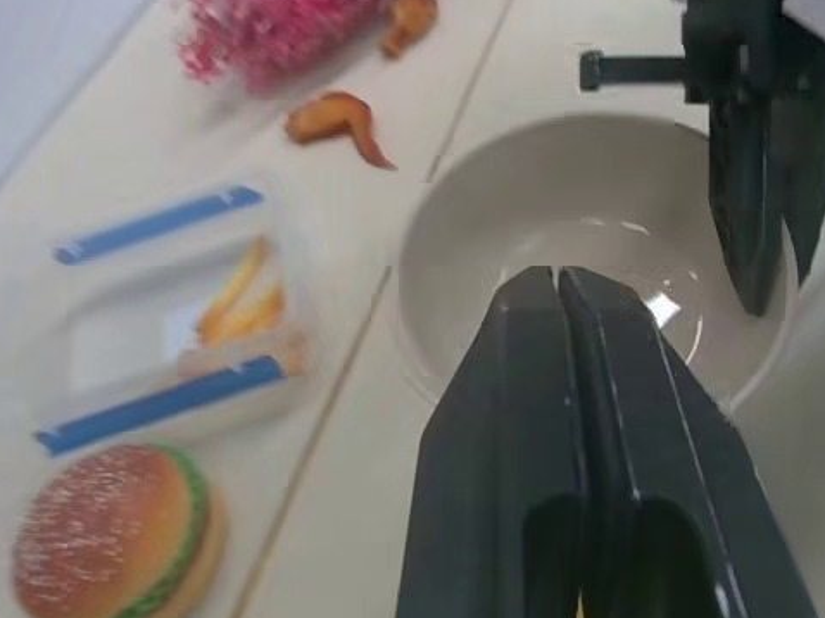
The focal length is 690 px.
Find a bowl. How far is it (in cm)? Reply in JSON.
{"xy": [603, 194], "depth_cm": 24.5}
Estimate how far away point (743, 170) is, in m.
0.20
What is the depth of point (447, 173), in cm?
23.0
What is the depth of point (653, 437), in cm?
6.1
